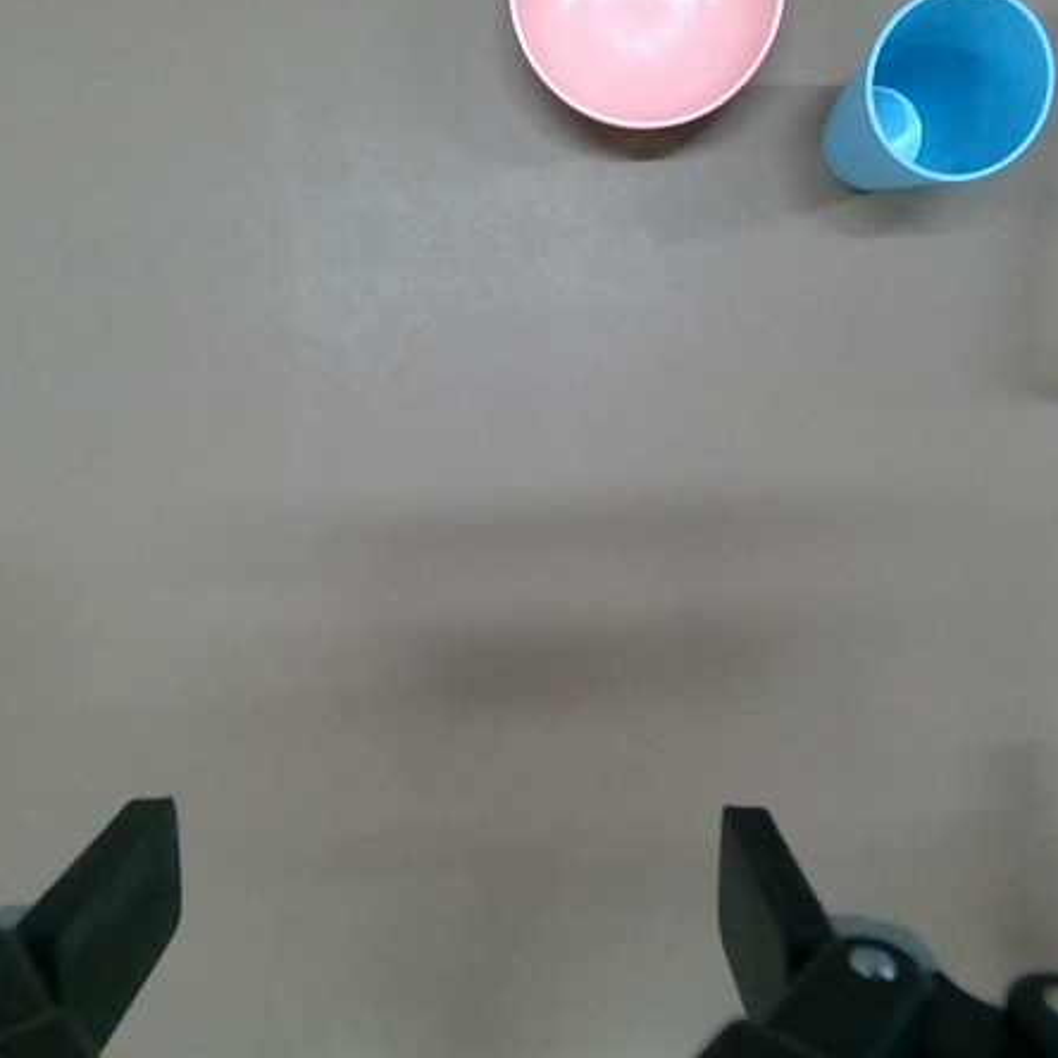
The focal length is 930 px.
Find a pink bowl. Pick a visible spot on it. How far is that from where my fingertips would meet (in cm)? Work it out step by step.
Where the fingertips would meet: at (457, 825), depth ~ 16.4 cm
Pink bowl: at (646, 15), depth ~ 48.9 cm
Ahead = object depth - fingertip depth = 48.9 - 16.4 = 32.5 cm
Right of the fingertips ~ 7.9 cm
Down from the fingertips ~ -31.3 cm
Distance = sqrt(ahead**2 + right**2 + down**2) = sqrt(32.5**2 + 7.9**2 + (-31.3)**2) = 45.8 cm
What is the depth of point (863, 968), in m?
0.10
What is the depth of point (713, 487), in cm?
53.7
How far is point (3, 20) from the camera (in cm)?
50.2
